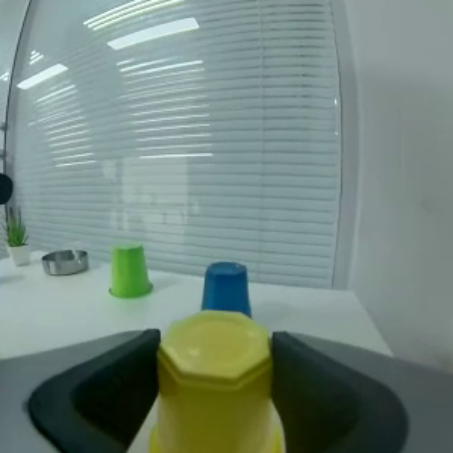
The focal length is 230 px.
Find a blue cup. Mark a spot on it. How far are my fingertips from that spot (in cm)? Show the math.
Where the fingertips would meet: at (199, 330), depth: about 10.7 cm
Blue cup: at (226, 290), depth: about 23.5 cm
Forward = object depth - fingertip depth = 23.5 - 10.7 = 12.8 cm
Right of the fingertips: about 2.1 cm
Down from the fingertips: about 1.8 cm
Distance = sqrt(forward^2 + right^2 + down^2) = sqrt(12.8^2 + 2.1^2 + 1.8^2) = 13.1 cm
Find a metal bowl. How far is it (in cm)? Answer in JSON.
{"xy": [67, 262], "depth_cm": 40.5}
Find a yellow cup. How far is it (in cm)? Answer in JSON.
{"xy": [215, 424], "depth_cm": 8.7}
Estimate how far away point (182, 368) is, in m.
0.091
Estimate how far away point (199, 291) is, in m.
0.368
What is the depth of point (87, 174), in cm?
55.3
